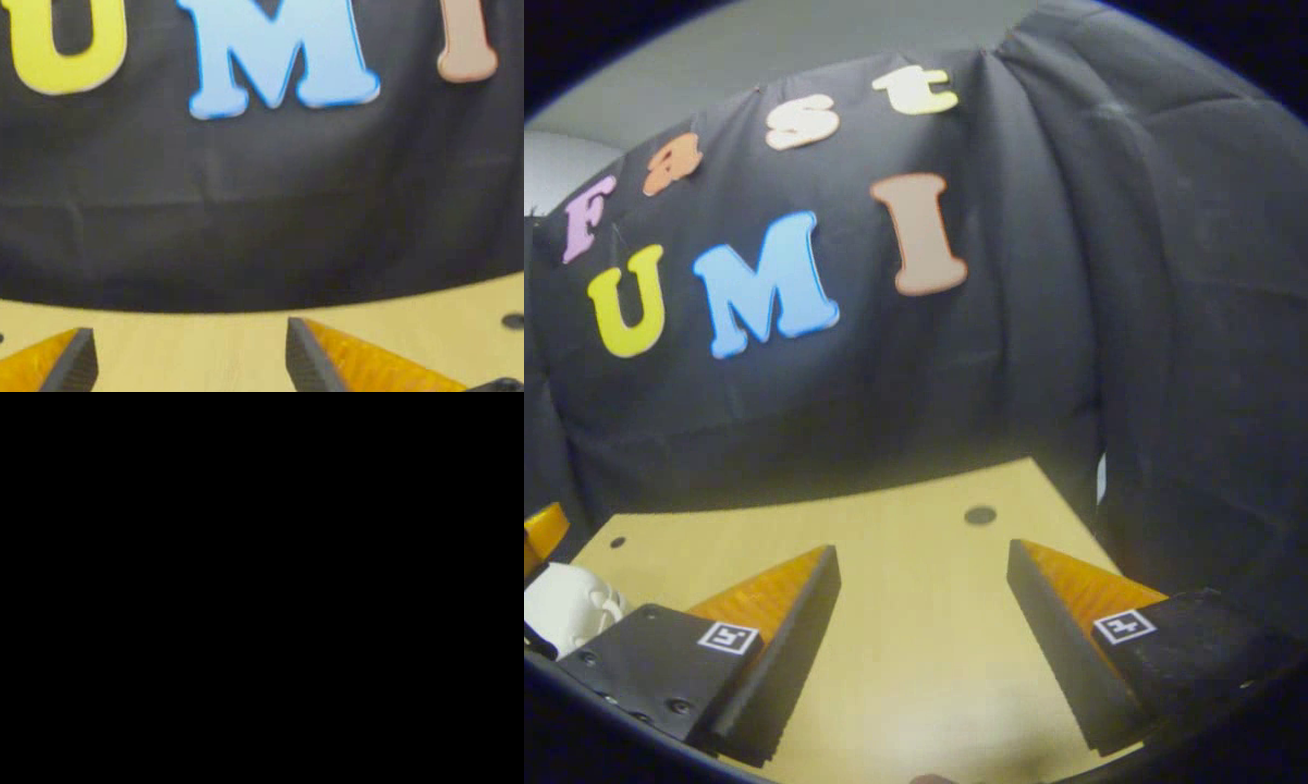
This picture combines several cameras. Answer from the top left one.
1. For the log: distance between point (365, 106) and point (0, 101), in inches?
35.7 in.
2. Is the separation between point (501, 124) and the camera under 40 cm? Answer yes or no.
No.
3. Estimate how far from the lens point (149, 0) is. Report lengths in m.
0.791 m.
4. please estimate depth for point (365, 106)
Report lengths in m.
0.835 m.
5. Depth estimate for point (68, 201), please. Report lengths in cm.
91.4 cm.
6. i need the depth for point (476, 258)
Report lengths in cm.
93.6 cm.
